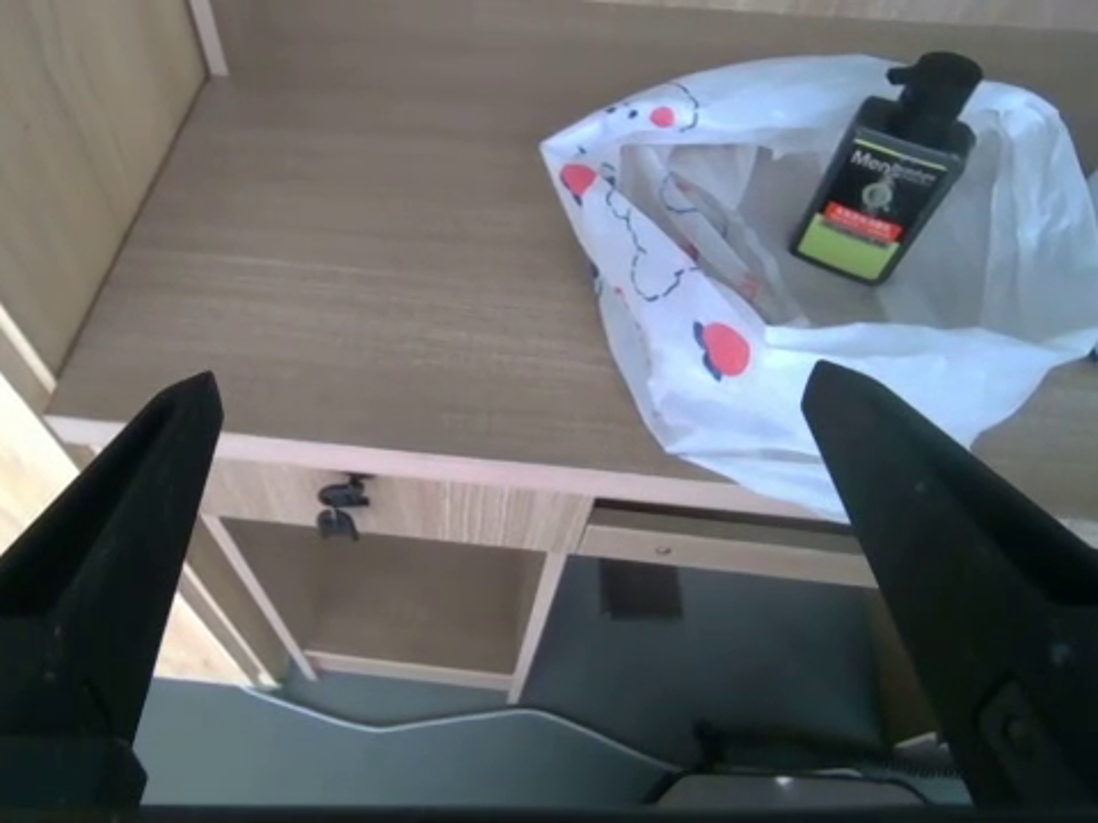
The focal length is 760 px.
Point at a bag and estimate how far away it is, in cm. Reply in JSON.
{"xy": [685, 170], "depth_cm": 52.9}
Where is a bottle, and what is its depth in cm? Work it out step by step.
Position in the image: (904, 149)
Edges: (844, 138), (948, 190)
Size in pixels = √((948 - 844)² + (190 - 138)²) = 116 px
Physical size ≈ 6.3 cm
Distance = focal length × physical size / size in pixels = 760 × 6.3 / 116 = 41.3 cm
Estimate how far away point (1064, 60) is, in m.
0.630
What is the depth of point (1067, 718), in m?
0.075
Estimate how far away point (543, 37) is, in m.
0.642
